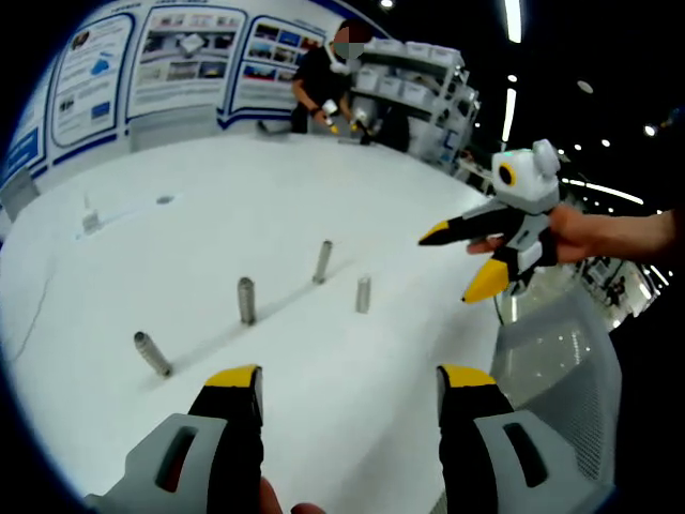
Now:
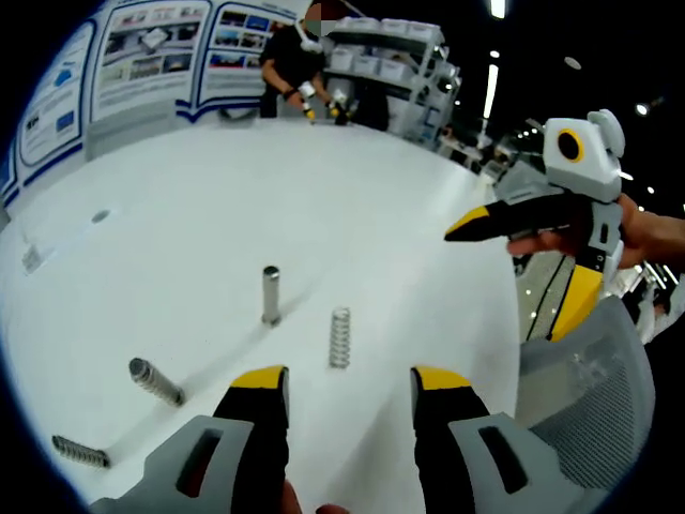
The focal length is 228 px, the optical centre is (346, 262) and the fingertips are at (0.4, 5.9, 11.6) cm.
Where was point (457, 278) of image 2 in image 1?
[455, 275]
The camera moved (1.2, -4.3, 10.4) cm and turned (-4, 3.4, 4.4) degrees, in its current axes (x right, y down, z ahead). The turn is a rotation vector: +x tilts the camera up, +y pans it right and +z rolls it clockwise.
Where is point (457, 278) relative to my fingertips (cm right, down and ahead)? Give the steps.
Match in image 1: (455, 275)
Lens distortion: too large to triangulate
Estimated depth: about 29.3 cm
Right of the camera: about 15.7 cm
Down from the camera: about 2.4 cm
From the fingertips = (right, down, depth) - fingertips = (15.7, 2.4, 29.3) - (0.4, 5.9, 11.6) = (15.3, -3.5, 17.7) cm
If I closed now, would that point be between the fingertips? no
